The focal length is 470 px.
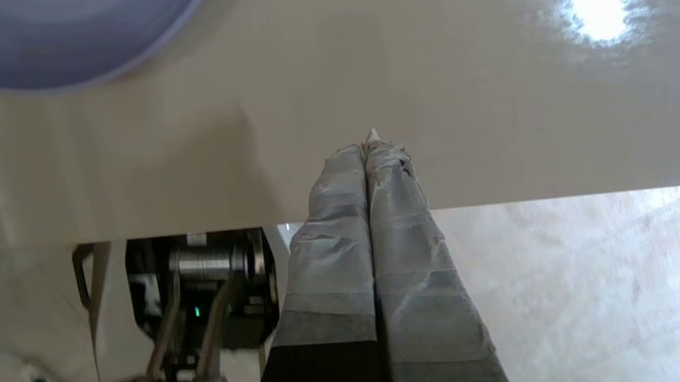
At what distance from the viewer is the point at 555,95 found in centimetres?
21.8

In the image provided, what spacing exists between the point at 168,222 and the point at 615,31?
230 millimetres

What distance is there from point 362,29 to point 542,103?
0.090 m

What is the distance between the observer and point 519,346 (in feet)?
4.377

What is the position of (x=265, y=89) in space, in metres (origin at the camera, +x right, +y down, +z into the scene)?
(-0.035, -0.048, 0.220)

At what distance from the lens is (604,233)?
1191 millimetres

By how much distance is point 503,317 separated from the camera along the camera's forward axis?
4.298 ft

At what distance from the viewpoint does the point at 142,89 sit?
0.221 metres

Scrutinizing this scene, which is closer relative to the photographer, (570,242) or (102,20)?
(102,20)

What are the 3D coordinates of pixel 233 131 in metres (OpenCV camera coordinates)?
(-0.052, -0.029, 0.226)

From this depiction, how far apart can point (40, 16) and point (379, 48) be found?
6.23 inches

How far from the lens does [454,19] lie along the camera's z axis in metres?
0.210

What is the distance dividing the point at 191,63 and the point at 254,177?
61 mm

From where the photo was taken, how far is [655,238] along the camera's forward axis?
1.183 m

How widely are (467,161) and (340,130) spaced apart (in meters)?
0.063

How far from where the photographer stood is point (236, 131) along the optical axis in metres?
0.226

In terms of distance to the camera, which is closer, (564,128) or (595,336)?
(564,128)

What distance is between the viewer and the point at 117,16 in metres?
0.210

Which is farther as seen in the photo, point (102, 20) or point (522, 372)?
point (522, 372)

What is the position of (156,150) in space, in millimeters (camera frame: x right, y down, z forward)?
(-90, -20, 229)

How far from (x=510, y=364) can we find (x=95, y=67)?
4.588 feet
